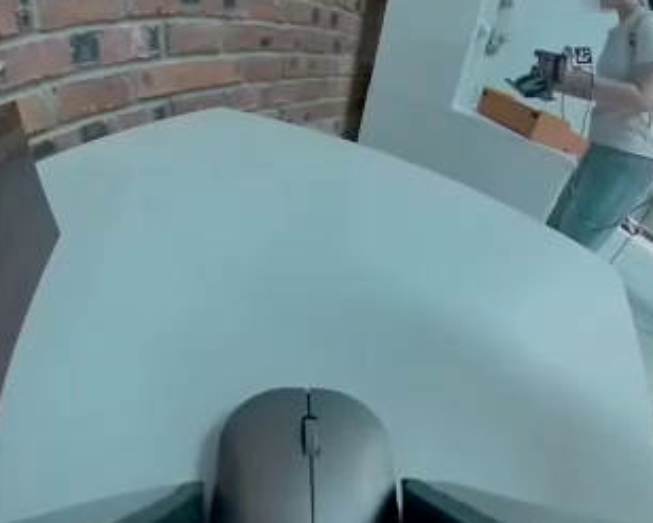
- Check if the dark grey computer mouse is closer to camera than the spot at pixel [299, 411]. Not visible? Then just say 'NOT_FOUND'.
- yep
- Range to the spot at pixel [569, 420]?
- The camera sees the spot at pixel [569, 420] at a depth of 0.139 m.
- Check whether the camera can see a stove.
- nope
